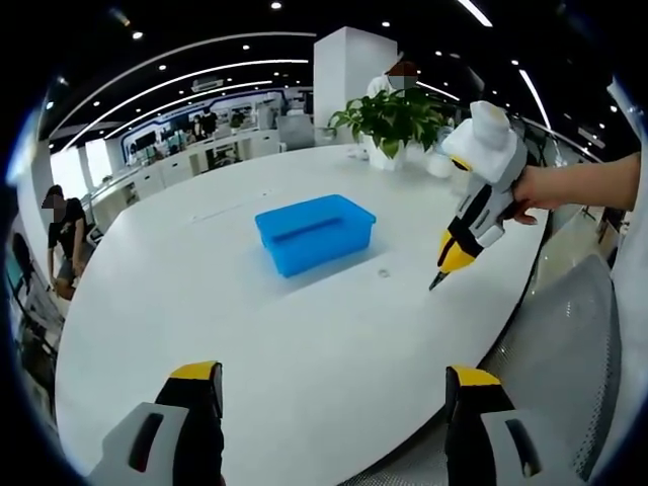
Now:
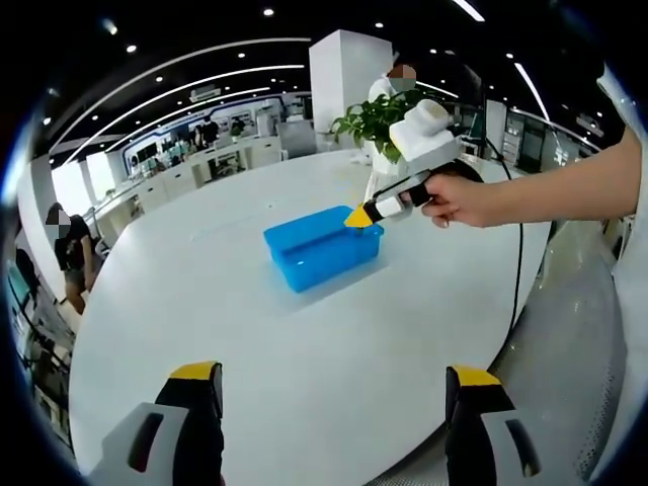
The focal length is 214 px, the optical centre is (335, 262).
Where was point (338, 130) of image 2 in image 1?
[337, 123]
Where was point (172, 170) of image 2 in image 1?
[170, 159]
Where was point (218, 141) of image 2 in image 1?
[217, 132]
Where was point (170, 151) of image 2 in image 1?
[169, 140]
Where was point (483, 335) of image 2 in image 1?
[475, 329]
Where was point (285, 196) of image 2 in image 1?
[280, 186]
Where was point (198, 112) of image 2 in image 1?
[199, 103]
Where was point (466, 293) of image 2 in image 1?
[458, 286]
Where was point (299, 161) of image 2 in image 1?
[297, 153]
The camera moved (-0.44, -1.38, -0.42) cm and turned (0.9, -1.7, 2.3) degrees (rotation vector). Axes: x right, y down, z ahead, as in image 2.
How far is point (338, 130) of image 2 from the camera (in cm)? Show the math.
Match in image 1: (337, 123)
Lens distortion: too large to triangulate
Depth ≈ 64.4 cm
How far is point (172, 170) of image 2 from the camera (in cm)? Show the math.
Match in image 1: (170, 159)
Lens distortion: too large to triangulate
Depth ≈ 178.0 cm
